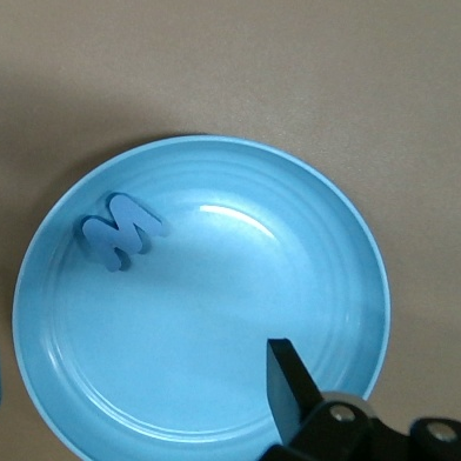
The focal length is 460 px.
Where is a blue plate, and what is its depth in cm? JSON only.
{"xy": [141, 338], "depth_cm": 25.7}
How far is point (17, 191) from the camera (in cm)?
24.9
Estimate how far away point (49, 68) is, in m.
0.243
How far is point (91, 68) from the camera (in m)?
0.244
